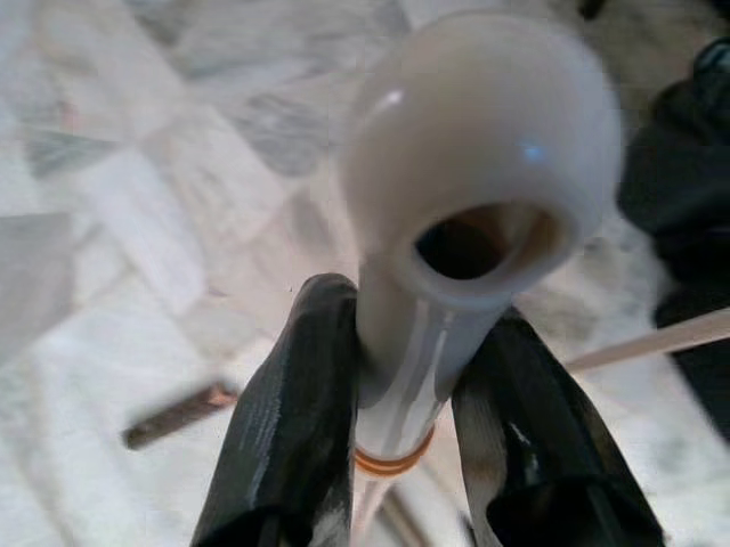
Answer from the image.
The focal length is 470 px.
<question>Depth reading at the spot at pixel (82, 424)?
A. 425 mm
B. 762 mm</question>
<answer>B.</answer>
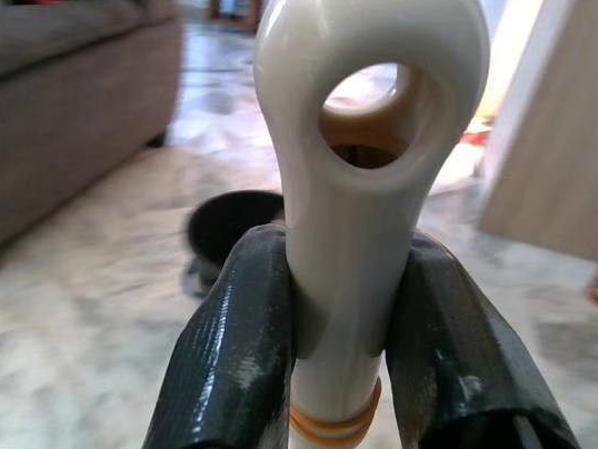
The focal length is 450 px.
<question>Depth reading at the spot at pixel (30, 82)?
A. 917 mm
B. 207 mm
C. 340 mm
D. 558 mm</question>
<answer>A.</answer>
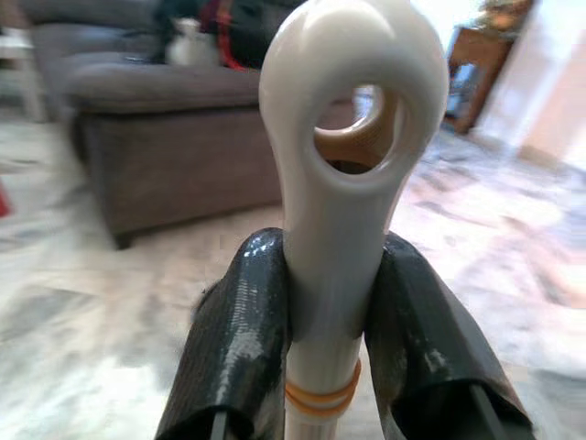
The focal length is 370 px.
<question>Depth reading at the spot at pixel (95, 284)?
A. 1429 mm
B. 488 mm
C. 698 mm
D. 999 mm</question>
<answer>D.</answer>
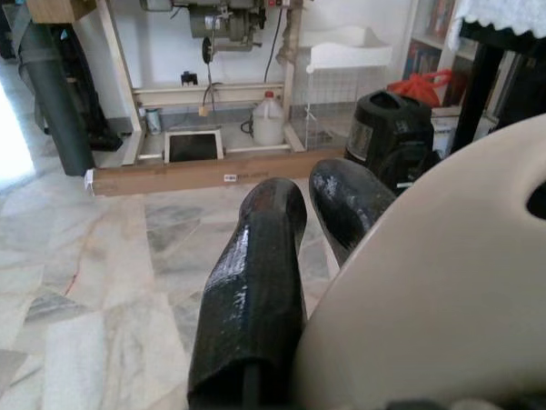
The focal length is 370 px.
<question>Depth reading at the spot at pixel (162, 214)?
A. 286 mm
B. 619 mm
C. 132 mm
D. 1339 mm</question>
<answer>D.</answer>
